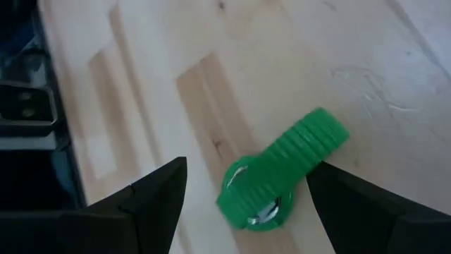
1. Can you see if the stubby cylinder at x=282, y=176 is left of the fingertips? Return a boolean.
False
